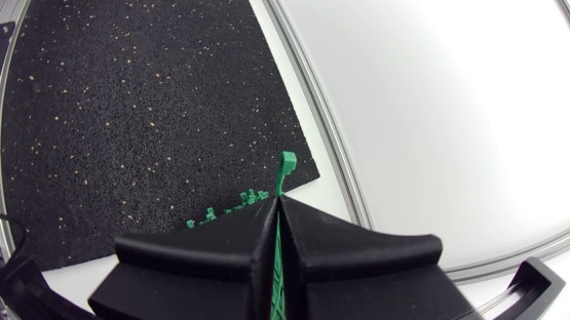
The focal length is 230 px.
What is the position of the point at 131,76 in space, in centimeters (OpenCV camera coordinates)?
(-24.6, -12.9, 29.8)

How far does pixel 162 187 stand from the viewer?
0.980 feet

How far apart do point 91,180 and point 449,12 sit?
2.357 ft

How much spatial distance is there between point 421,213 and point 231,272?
593mm

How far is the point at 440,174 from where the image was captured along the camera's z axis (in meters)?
0.457

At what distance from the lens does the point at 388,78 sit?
49.3 centimetres

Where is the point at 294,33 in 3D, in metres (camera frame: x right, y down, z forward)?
(0.029, -0.372, 0.616)

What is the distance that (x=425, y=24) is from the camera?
15.36 inches

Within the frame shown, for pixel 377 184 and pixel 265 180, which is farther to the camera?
pixel 377 184

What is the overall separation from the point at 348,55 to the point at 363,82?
0.082 m

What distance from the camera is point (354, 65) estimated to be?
54.3 centimetres

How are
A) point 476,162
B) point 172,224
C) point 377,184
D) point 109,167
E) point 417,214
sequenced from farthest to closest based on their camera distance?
point 377,184 → point 417,214 → point 476,162 → point 172,224 → point 109,167

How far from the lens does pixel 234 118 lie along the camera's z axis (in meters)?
0.418

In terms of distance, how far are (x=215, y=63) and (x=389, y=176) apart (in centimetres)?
48.4

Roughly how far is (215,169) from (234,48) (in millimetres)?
283

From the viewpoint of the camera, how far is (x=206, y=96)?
0.390m

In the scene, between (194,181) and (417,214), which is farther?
(417,214)

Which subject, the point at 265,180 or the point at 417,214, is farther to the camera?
the point at 417,214

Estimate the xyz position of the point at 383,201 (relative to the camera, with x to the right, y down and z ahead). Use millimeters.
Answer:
(258, 113, 571)

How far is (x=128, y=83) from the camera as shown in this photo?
29.3cm

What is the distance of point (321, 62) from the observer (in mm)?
605

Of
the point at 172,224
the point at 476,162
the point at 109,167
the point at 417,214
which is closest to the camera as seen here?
the point at 109,167

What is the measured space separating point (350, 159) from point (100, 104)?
1.859 ft
